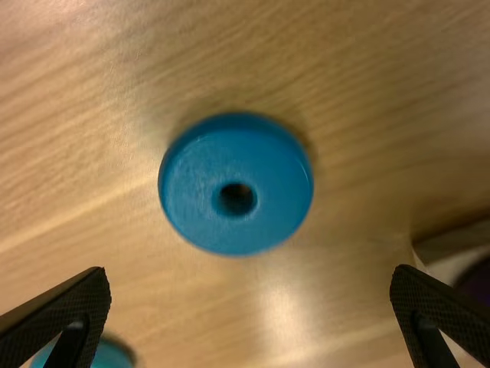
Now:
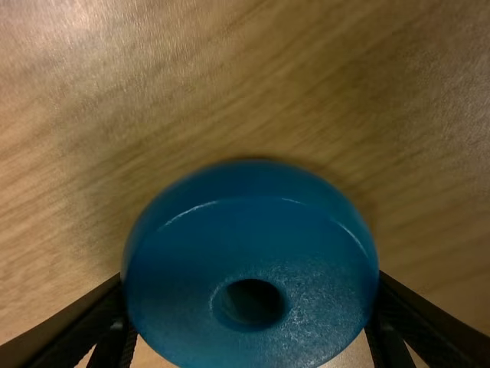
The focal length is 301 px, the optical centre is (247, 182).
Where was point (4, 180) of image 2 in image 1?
[74, 82]
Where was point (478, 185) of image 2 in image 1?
[393, 104]
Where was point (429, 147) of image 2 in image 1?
[360, 74]
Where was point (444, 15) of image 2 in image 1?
out of view
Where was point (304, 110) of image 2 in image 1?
[278, 42]
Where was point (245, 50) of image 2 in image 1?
out of view
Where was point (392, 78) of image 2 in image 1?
[335, 23]
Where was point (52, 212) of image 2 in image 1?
[104, 108]
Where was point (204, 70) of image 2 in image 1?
[215, 10]
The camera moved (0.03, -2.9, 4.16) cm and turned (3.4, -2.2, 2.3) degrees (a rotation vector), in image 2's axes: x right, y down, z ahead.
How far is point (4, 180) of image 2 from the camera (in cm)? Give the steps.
Same point in image 1: (74, 82)
Lens distortion: small
Without the rotation = (74, 82) rotated by (-3.4, 2.2, -2.3) degrees = (88, 110)
Shift in x = 88 - 4 = 84 px
Pixels from centre = 88 - 247 = -159 px
Depth = (focal length * move right - pixels from centre * move ahead) / shift = (301 * 0.03 - (-159) * 4.16) / 84 = (9.03 - (-661.44)) / 84 = 670.47 / 84 = 8.0 cm
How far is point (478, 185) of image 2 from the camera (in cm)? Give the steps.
Same point in image 1: (393, 104)
Lens distortion: small
Without the rotation = (393, 104) rotated by (-3.4, 2.2, -2.3) degrees = (402, 115)
Shift in x = 402 - 478 = -76 px
Pixels from centre = 402 - 247 = 155 px
Depth = (focal length * move right - pixels from centre * move ahead) / shift = (301 * 0.03 - 155 * 4.16) / (-76) = (9.03 - 644.8) / (-76) = -635.77 / (-76) = 8.4 cm
